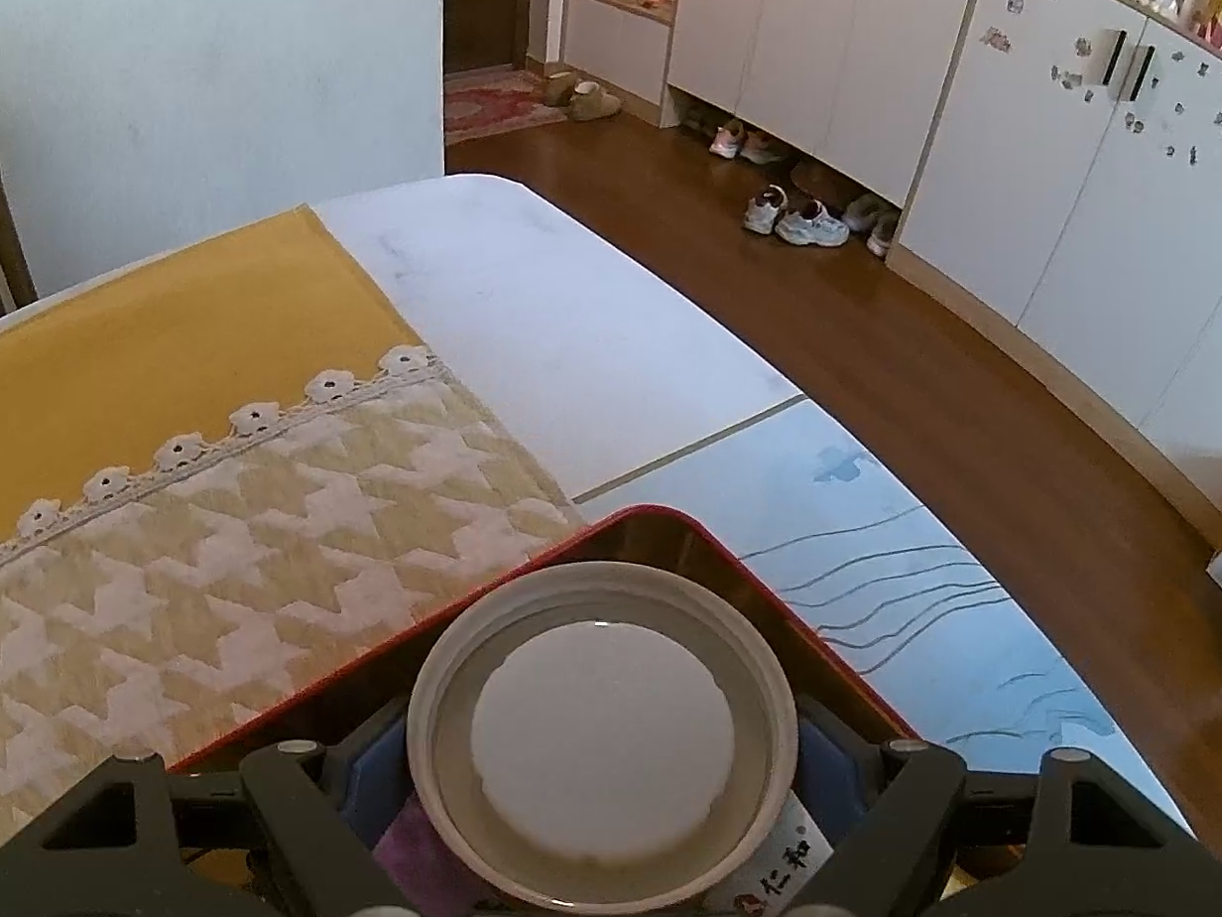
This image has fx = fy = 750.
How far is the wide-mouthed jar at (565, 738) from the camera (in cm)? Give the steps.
Physical size ≈ 7.0 cm
Edge pixels: (408, 738), (796, 738)
Size in pixels = 796 − 408 = 388 px
Distance = focal length × physical size / size in pixels = 750 × 7.0 / 388 = 13.5 cm
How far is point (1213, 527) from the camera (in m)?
1.31
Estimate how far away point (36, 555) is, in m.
0.23
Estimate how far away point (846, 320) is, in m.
1.66
